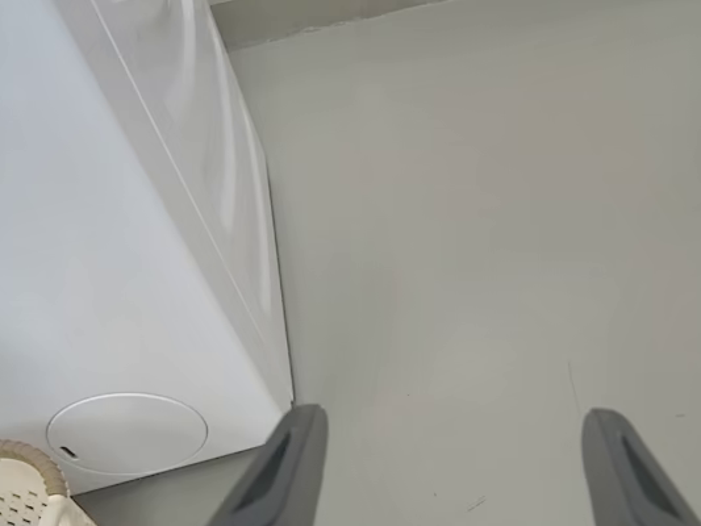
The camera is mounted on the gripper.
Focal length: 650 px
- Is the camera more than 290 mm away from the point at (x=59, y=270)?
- yes
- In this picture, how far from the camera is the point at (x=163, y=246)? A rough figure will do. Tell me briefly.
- The scene depth at the point at (x=163, y=246) is 368 mm.
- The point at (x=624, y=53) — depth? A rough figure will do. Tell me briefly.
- The depth of the point at (x=624, y=53) is 833 mm.
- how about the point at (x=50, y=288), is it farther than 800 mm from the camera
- no
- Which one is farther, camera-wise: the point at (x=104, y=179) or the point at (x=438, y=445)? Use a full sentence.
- In terms of distance to the camera, between the point at (x=104, y=179) and the point at (x=438, y=445) the larger belongs to the point at (x=438, y=445).
